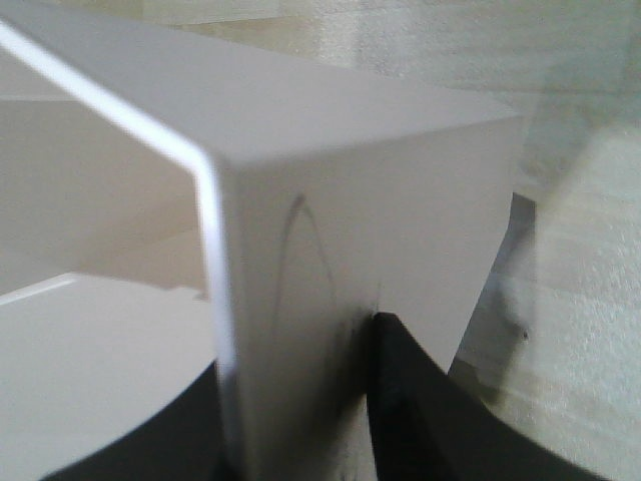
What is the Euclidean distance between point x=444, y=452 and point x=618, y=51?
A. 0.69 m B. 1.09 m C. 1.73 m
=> A
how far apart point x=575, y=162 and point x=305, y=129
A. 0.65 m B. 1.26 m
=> A
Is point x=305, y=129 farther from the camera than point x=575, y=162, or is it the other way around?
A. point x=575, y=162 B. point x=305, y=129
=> A
